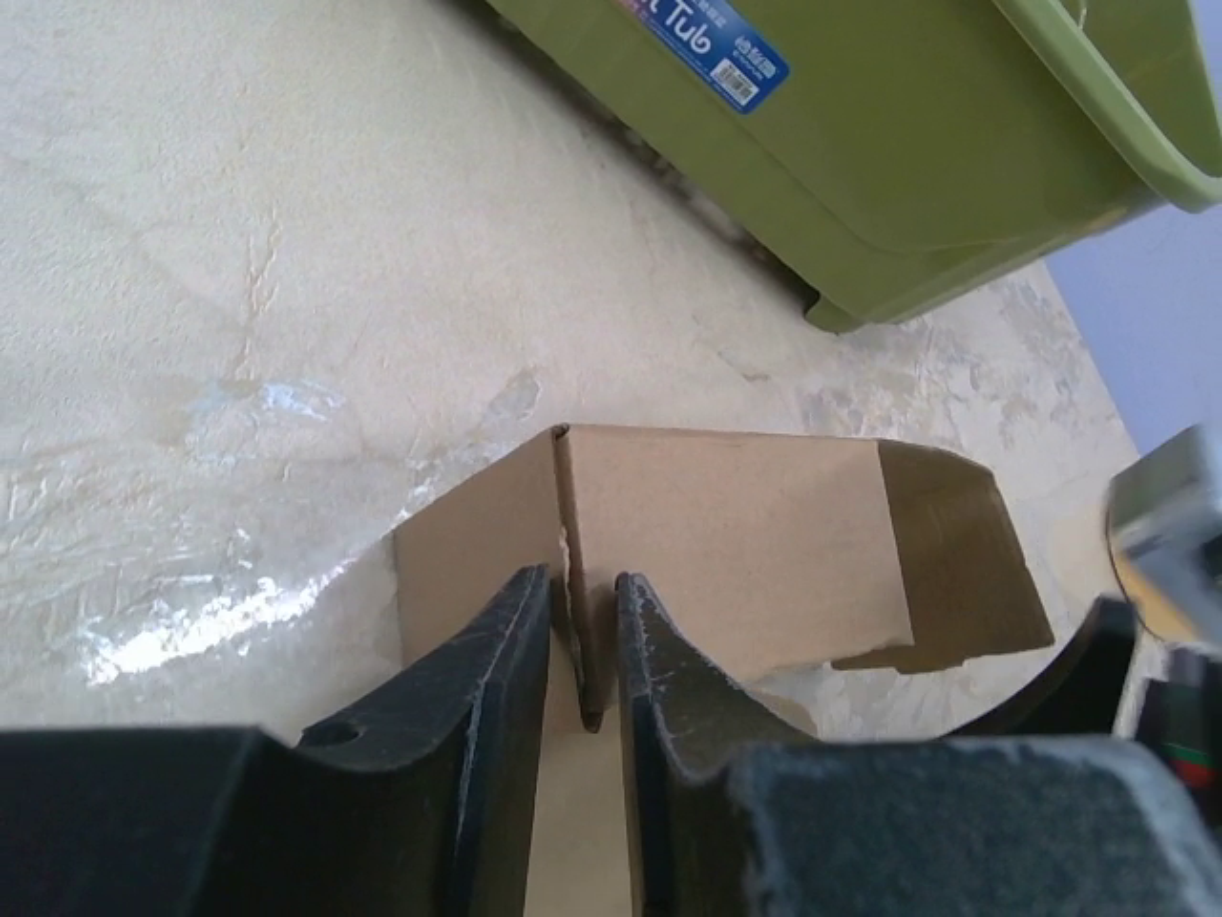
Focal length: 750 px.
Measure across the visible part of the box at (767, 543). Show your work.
Actual size ≈ 20.1 cm
Opposite edges: (401, 609), (1003, 502)
Size in pixels = √((1003 - 401)² + (609 - 502)²) = 611 px
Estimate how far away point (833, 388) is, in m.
0.388
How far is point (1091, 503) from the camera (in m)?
0.520
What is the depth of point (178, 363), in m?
0.212
